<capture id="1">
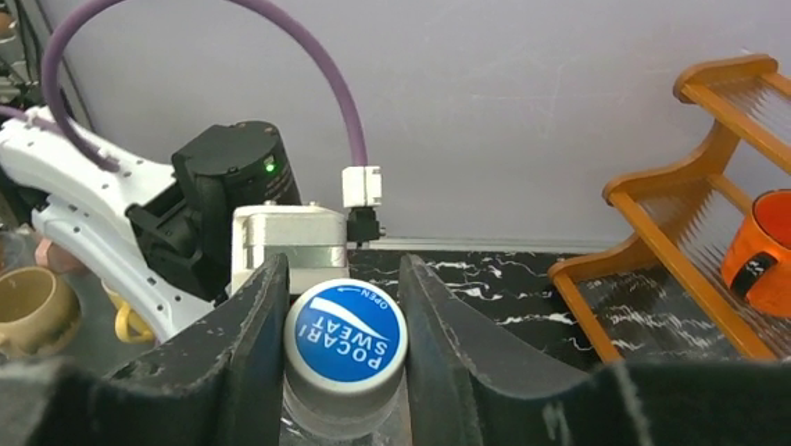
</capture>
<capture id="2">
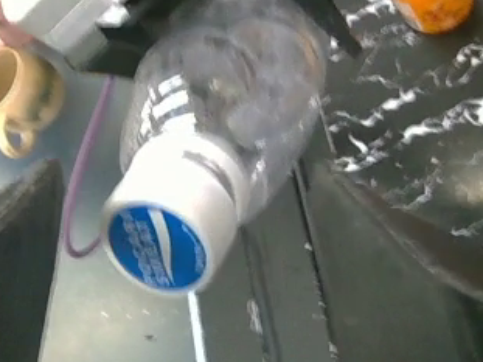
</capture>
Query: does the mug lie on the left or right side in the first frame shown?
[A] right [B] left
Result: [A]
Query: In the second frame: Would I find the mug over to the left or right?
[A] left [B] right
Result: [A]
